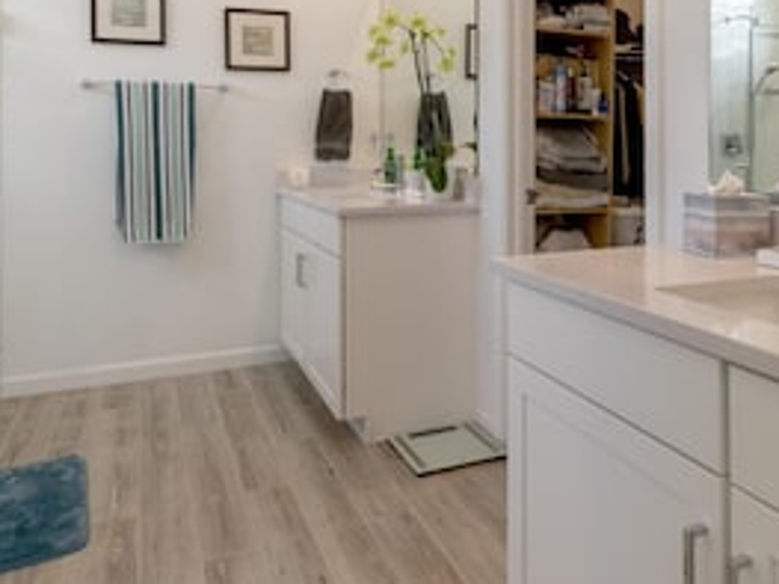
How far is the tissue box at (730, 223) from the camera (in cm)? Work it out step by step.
Endpoints: (682, 223), (776, 223)
True size ≈ 18.6 cm
Apparent size = 776 - 682 = 94 px
Focal length ≈ 720 px
Distance from the camera = focal length * true size / apparent size = 720 * 18.6 / 94 = 142.5 cm
